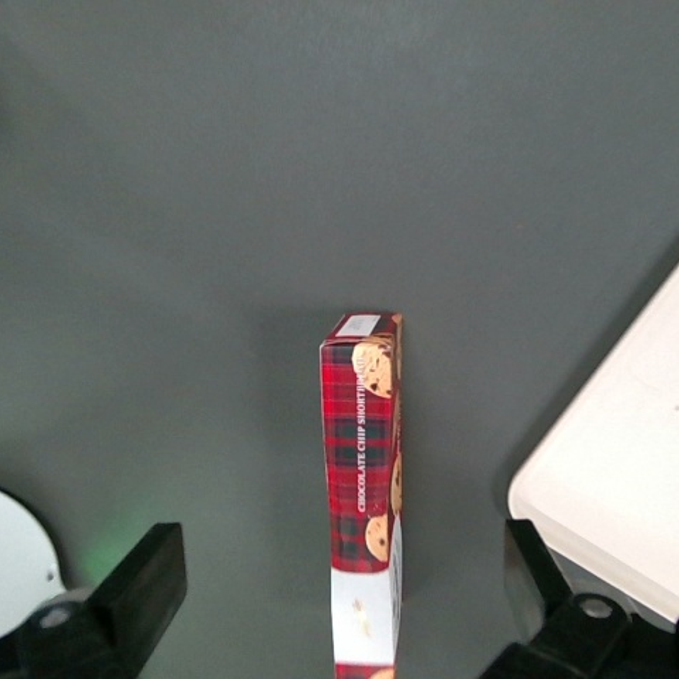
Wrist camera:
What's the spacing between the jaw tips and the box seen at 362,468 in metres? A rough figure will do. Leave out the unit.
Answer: 0.14
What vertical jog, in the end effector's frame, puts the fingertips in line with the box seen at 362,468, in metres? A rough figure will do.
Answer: down 0.04
